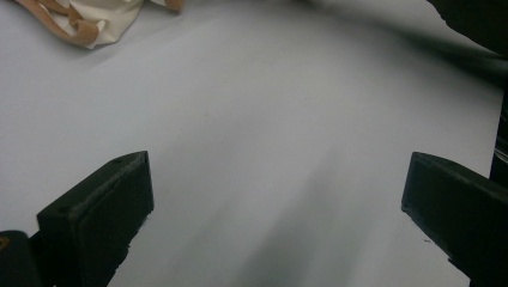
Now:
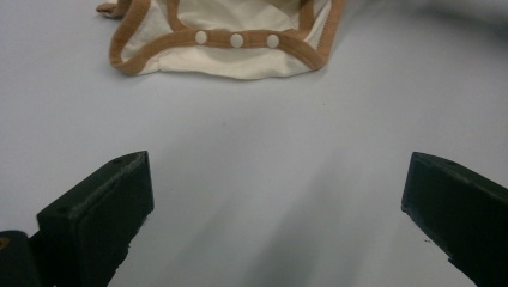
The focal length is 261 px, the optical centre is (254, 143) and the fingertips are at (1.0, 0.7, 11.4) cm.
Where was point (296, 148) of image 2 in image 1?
[287, 145]
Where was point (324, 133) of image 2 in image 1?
[314, 130]
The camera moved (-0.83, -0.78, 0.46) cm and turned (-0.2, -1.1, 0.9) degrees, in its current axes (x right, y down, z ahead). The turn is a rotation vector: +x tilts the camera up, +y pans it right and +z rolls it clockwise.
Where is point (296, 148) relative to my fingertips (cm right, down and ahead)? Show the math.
Same point in image 1: (287, 145)
Lens distortion: small
Corrected for the turn = (287, 145) rotated by (0.2, 1.1, -0.9) degrees = (292, 144)
Shift in x = 292 - 296 = -4 px, too small to triangulate
Depth ≈ 16.5 cm
Right of the camera = (x - centre x) * depth / focal length = (296 - 254) * 16.5 / 261 = 2.7 cm
Down from the camera = (y - centre y) * depth / focal length = (148 - 143) * 16.5 / 261 = 0.3 cm
From the fingertips = (right, down, depth) - fingertips = (2.7, 0.3, 16.5) - (1.0, 0.7, 11.4) = (1.7, -0.4, 5.1) cm
Would closing now pinch that exact spot? no
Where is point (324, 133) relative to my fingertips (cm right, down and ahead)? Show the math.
Same point in image 1: (314, 130)
Lens distortion: small
Corrected for the turn = (314, 130) rotated by (0.2, 1.1, -0.9) degrees = (319, 128)
Shift in x = 319 - 324 = -5 px, too small to triangulate
Depth ≈ 17.4 cm
Right of the camera = (x - centre x) * depth / focal length = (324 - 254) * 17.4 / 261 = 4.7 cm
Down from the camera = (y - centre y) * depth / focal length = (133 - 143) * 17.4 / 261 = -0.7 cm
From the fingertips = (right, down, depth) - fingertips = (4.7, -0.7, 17.4) - (1.0, 0.7, 11.4) = (3.7, -1.4, 6.0) cm
Would closing now pinch that exact spot? no
